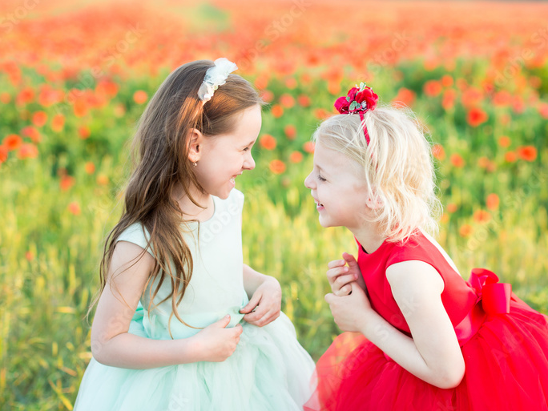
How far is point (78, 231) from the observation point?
350 cm

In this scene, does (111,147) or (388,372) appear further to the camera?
(111,147)

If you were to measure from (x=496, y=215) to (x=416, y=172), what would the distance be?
7.91ft

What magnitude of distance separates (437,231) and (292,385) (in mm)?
762

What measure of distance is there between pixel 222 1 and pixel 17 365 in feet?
50.9

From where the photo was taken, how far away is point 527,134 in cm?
478

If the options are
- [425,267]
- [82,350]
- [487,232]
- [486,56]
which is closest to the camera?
[425,267]

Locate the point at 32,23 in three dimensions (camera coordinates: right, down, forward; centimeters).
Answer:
(-445, -337, 1031)

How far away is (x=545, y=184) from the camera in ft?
13.7

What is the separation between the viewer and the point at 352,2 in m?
18.5

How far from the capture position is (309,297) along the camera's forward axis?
2.92 meters

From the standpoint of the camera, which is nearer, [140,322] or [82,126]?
[140,322]

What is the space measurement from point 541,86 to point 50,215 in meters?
6.19

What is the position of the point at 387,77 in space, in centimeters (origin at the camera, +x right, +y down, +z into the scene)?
(138, -156, 648)

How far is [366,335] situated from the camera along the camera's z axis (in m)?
1.67

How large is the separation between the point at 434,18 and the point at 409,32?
3.62 meters

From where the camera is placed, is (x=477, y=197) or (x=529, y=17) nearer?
(x=477, y=197)

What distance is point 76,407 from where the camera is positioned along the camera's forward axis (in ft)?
6.04

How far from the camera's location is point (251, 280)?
199 cm

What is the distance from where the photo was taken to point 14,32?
916 cm

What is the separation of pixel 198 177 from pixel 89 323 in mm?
1418

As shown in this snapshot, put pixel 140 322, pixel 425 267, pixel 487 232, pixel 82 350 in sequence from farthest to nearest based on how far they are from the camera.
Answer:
pixel 487 232
pixel 82 350
pixel 140 322
pixel 425 267

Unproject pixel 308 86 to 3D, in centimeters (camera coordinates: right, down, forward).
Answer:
(39, -132, 594)
